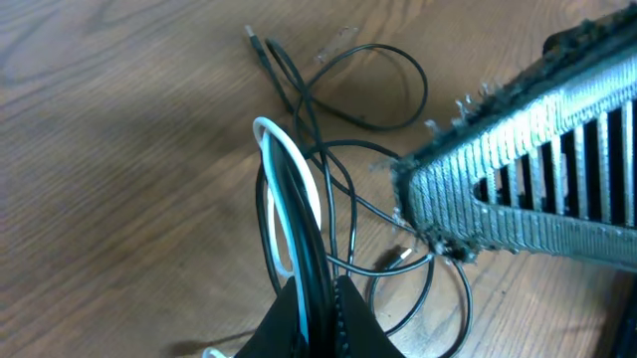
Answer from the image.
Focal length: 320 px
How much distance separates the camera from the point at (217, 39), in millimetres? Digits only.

374

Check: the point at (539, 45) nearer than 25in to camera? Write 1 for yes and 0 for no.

1

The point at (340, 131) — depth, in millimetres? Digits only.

357

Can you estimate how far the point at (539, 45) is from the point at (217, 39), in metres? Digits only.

0.452

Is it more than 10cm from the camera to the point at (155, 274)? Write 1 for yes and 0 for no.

1

